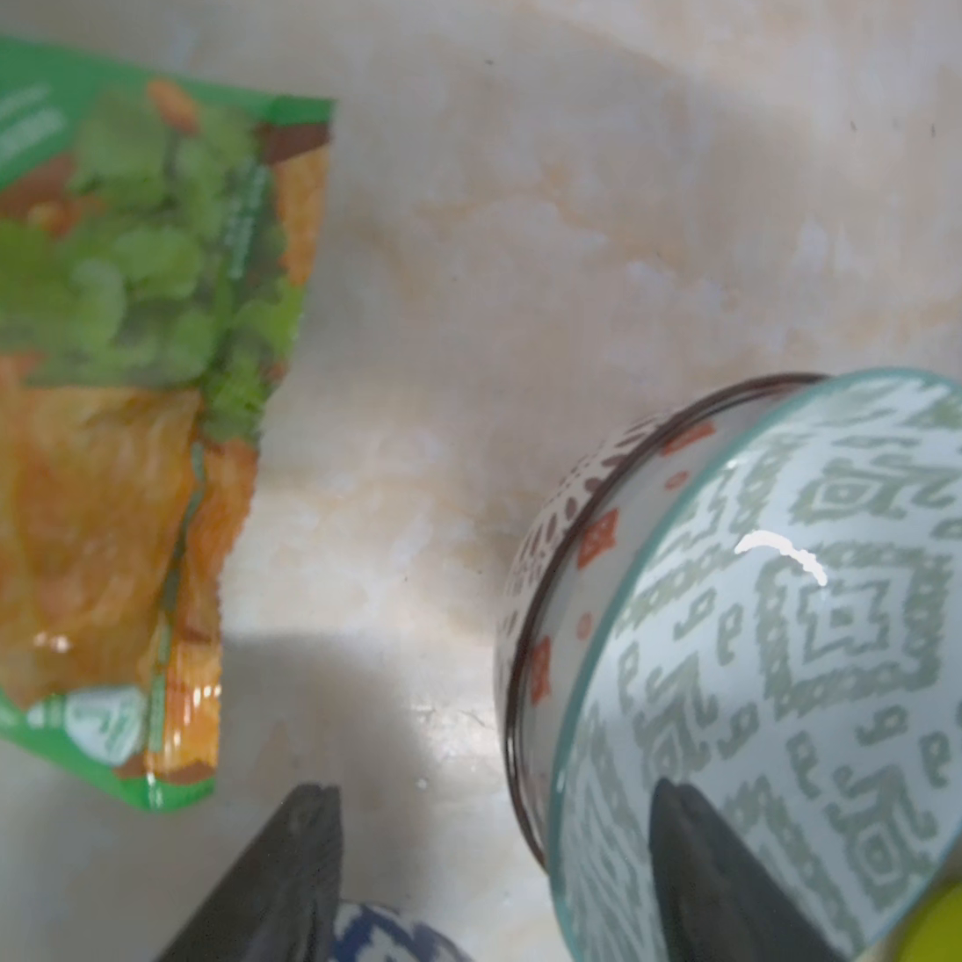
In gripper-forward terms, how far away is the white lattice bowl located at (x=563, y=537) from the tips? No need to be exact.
23 millimeters.
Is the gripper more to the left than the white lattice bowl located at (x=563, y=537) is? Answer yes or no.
Yes.
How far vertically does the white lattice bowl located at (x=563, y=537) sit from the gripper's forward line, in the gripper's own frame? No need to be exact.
Up: 31 millimeters.
